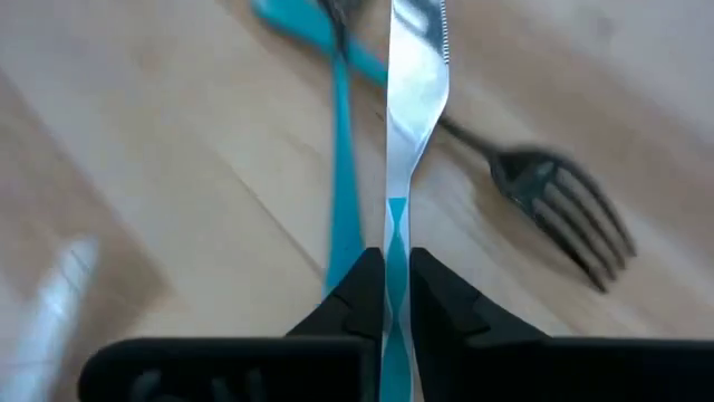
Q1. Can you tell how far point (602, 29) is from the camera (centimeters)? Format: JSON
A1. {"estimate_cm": 14.0}

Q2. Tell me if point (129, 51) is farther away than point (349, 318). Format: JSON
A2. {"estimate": true}

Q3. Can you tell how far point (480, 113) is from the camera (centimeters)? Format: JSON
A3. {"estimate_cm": 13.8}

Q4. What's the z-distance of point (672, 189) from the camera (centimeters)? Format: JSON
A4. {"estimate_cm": 12.3}

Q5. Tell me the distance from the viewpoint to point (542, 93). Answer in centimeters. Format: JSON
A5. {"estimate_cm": 13.7}

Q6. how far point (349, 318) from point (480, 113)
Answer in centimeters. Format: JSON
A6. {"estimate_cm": 10.2}

